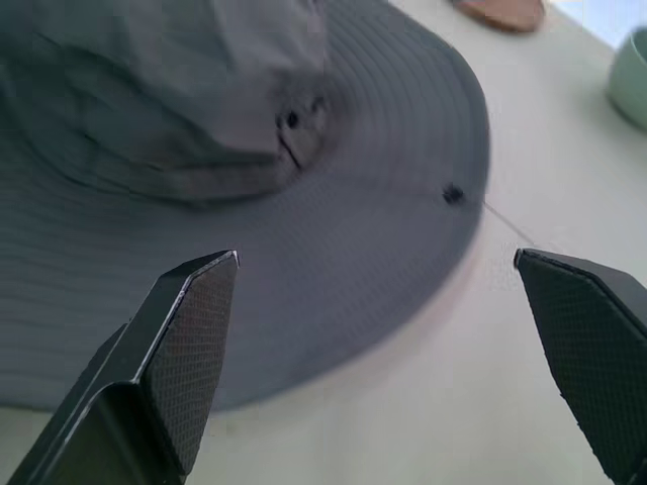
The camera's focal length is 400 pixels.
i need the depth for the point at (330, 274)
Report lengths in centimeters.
About 18.6 cm from the camera.
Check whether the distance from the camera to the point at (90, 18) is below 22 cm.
Yep.
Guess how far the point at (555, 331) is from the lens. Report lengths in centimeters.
It's roughly 8.6 cm from the lens.
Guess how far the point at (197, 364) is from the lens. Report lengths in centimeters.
It's 7.4 cm away.
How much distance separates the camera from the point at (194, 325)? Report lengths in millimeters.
I'd say 74 mm.
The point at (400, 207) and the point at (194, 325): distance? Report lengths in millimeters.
It's about 155 mm.
